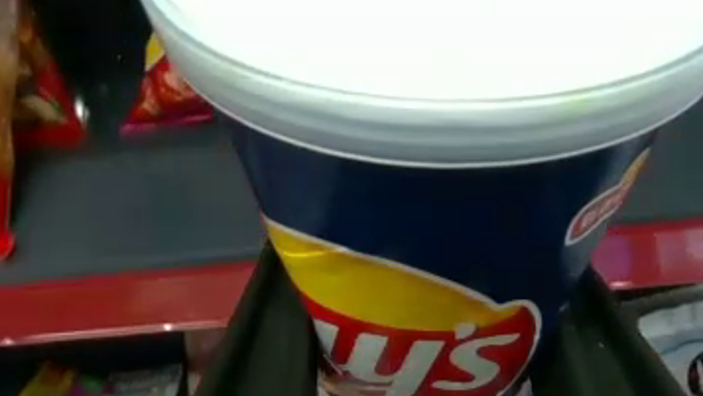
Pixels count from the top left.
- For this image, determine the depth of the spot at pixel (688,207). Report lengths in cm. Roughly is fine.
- 39cm.
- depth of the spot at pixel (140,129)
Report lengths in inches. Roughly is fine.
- 21in.
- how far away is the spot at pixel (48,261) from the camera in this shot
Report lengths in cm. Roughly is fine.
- 41cm.
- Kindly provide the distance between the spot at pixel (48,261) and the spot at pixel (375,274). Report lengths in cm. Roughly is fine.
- 40cm.
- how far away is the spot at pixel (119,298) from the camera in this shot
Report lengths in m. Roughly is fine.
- 0.40m.
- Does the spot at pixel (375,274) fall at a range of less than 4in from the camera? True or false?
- True.
